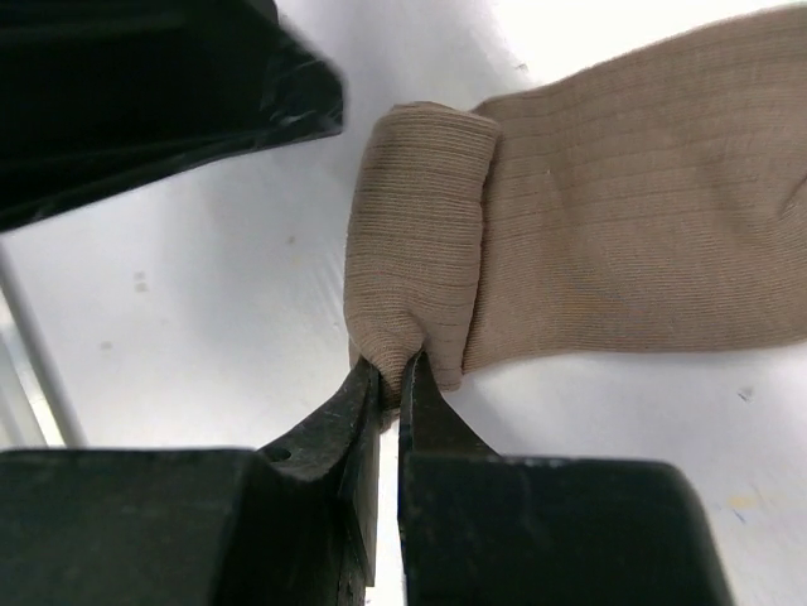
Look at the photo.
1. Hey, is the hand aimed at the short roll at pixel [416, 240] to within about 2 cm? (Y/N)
N
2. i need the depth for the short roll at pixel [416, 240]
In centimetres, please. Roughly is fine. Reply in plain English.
Approximately 13 cm.
